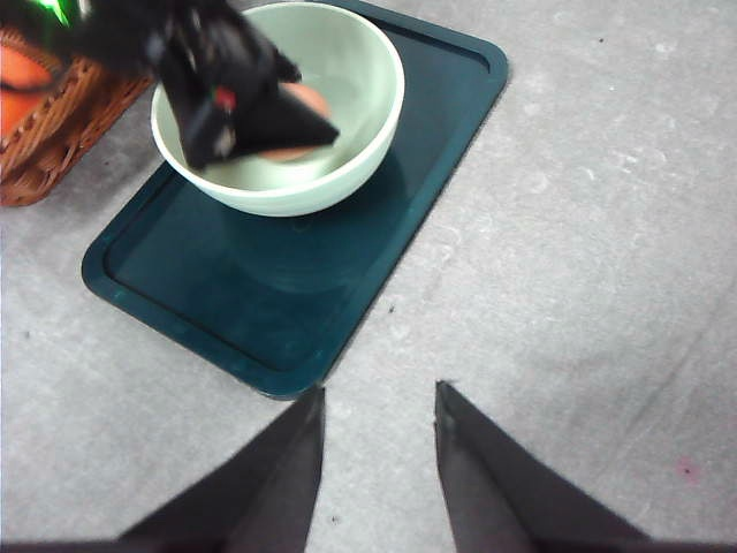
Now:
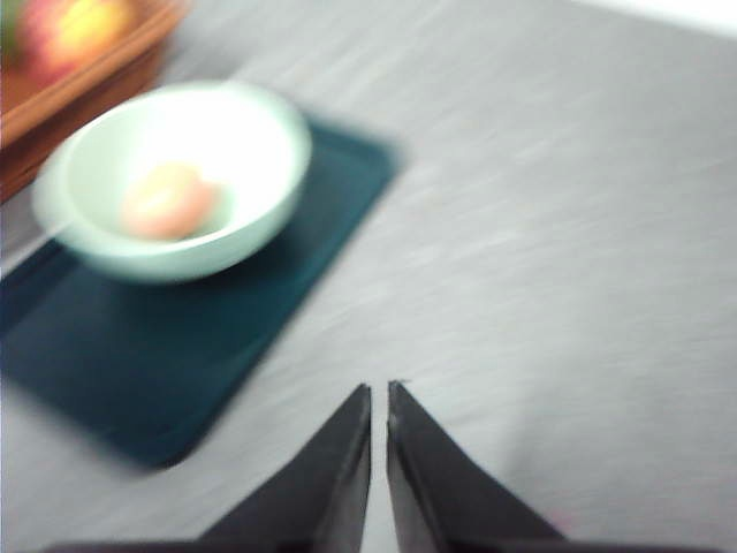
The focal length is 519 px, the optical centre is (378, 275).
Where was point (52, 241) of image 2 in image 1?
[167, 164]
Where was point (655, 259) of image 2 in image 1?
out of view
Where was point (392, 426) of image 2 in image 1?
on the gripper
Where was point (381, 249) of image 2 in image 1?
[500, 170]
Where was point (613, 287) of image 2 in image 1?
out of view
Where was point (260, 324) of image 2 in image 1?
[378, 255]
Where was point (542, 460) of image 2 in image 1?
[676, 406]
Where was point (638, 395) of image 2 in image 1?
out of view
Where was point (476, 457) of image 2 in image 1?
[604, 401]
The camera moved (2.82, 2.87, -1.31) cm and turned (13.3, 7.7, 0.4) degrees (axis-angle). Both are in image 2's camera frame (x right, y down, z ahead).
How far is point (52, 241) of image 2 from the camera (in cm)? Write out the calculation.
Same point in image 1: (167, 164)
Lens distortion: small
Corrected for the turn = (167, 164) rotated by (-13.3, -7.7, -0.4) degrees = (86, 285)
Parallax in y = 285 - 241 = 44 px
Pixels from centre = 285 - 275 = 10 px
Depth = (focal length * move down - pixels from centre * move ahead) / parallax = (519 * 2.87 - 10 * (-1.31)) / 44 = (1489.53 - (-13.1)) / 44 = 1502.63 / 44 = 34.2 cm
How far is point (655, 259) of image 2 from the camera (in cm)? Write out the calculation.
Same point in image 1: out of view, so can't triangulate
Estimated depth ~ 34.7 cm
